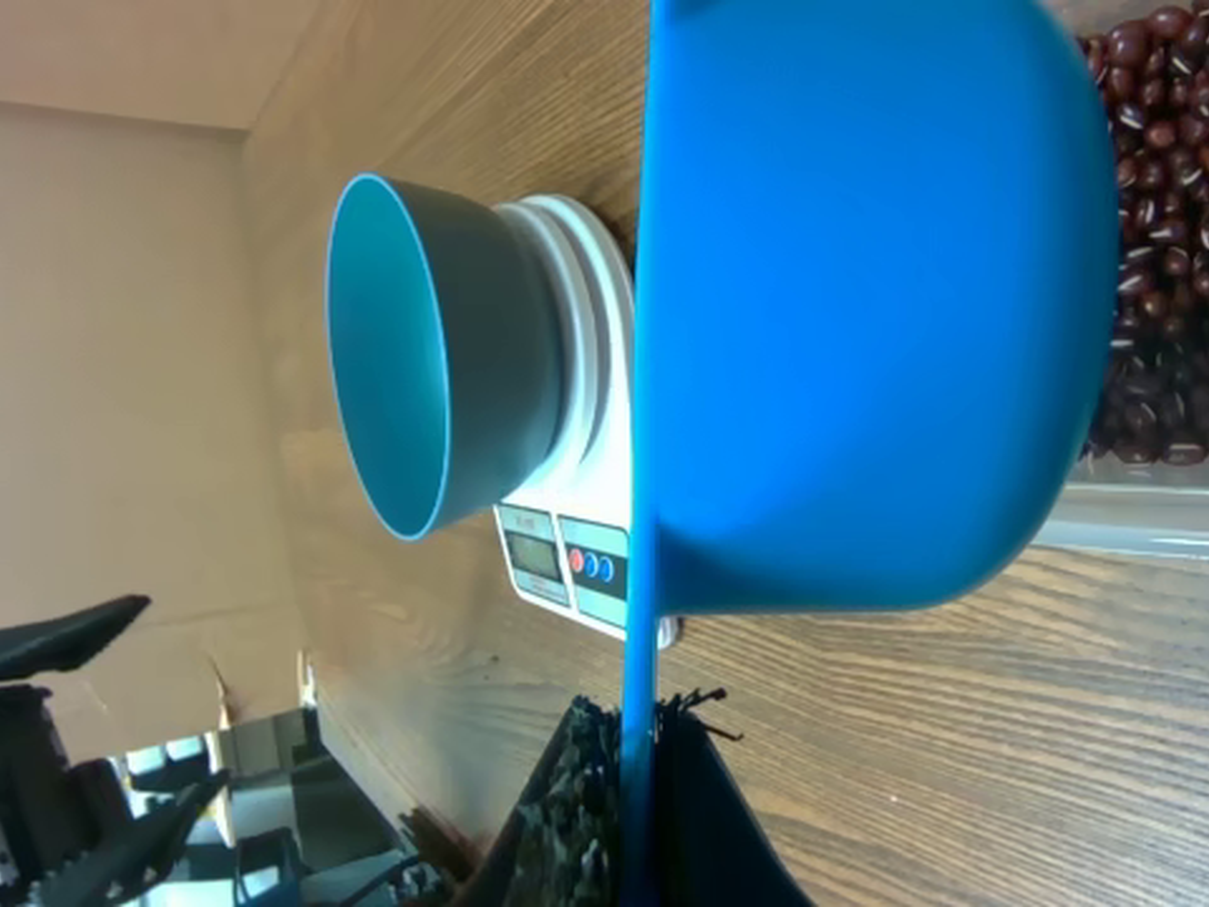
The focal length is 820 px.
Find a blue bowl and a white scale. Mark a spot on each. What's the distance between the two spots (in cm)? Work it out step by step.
Blue bowl: pixel (439, 298), depth ≈ 30.9 cm
White scale: pixel (567, 512), depth ≈ 41.7 cm
Offset in the image plane ≈ 9.7 cm
Depth offset = 41.7 − 30.9 = 10.8 cm
Total distance = √(offset in the image plane² + depth offset²) = √(9.7² + 10.8²) = 14.5 cm
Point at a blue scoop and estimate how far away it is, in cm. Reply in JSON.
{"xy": [880, 225], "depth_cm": 8.4}
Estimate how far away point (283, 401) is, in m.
1.019
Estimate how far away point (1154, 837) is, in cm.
21.8
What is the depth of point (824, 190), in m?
0.083
